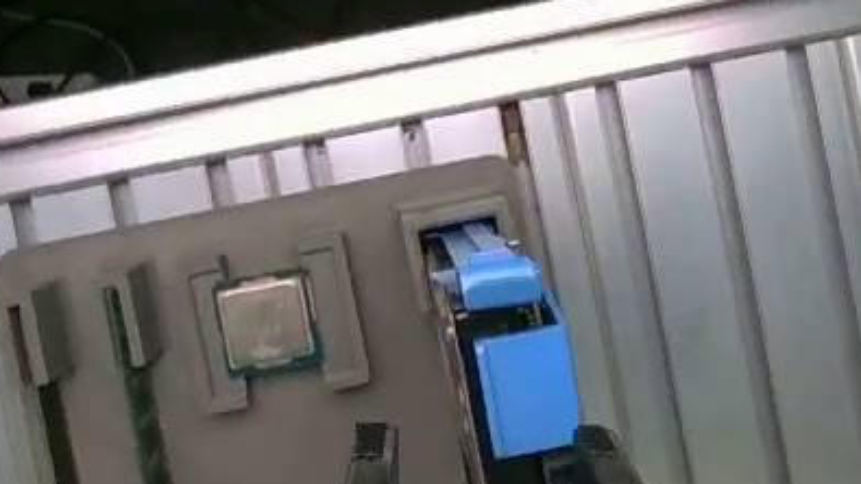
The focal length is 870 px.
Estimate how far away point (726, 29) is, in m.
0.351
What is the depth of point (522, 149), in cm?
35.4
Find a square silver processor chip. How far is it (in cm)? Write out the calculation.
Location: (267, 312)
Endpoints: (258, 280), (275, 368)
Apparent size = √((275 − 258)² + (368 − 280)²) = 90 px
Physical size ≈ 3.4 cm
Depth = focal length × physical size / apparent size = 870 × 3.4 / 90 = 32.9 cm
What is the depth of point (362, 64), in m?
0.347
